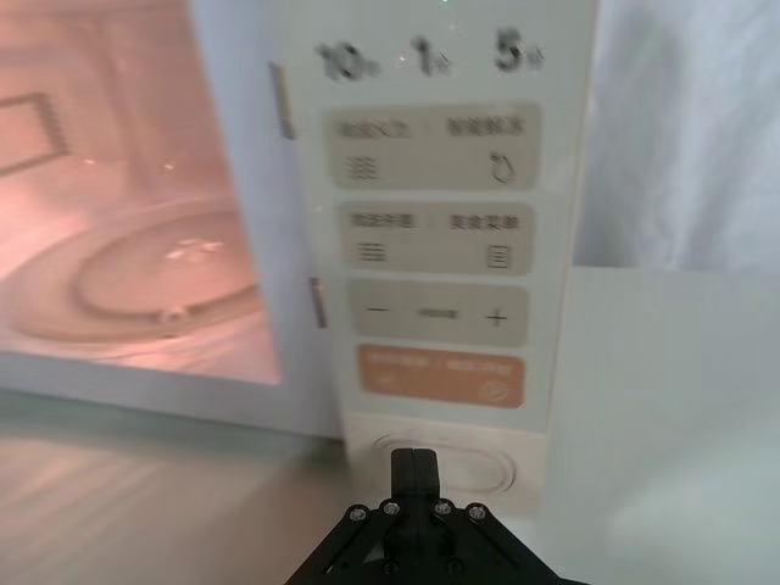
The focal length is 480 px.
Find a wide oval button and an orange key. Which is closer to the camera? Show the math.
Wide oval button: pixel (473, 469), depth: about 19.0 cm
Orange key: pixel (439, 375), depth: about 16.8 cm
Comparison: 16.8 < 19.0
Answer: orange key
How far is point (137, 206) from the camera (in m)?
0.466
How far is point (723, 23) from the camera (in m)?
0.361
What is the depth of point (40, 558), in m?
0.215
